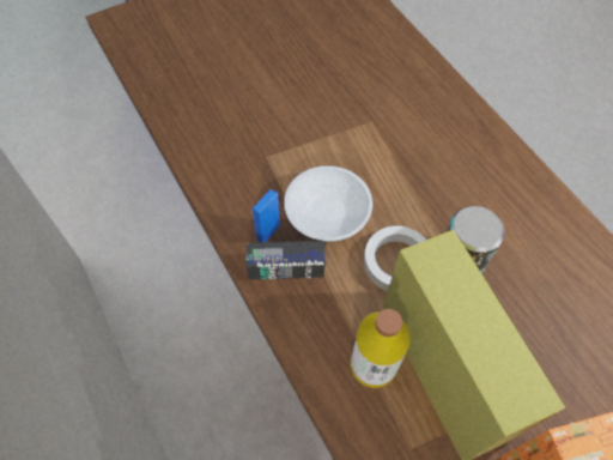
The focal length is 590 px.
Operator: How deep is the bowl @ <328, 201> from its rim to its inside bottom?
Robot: 3.4 centimeters
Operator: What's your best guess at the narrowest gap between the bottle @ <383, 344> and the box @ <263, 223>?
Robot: 21.7 centimeters
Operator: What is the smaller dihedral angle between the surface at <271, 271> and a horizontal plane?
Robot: 88°
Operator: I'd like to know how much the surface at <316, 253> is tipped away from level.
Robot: 0°
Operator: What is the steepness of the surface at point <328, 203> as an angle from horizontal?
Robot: 2°
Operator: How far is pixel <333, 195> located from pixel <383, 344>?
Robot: 32.8 centimeters
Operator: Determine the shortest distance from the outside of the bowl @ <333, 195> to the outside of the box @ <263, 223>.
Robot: 1.2 centimeters
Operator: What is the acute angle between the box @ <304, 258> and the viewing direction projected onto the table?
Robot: 87°
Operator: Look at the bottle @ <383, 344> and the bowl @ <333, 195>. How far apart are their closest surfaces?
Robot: 15.2 centimeters
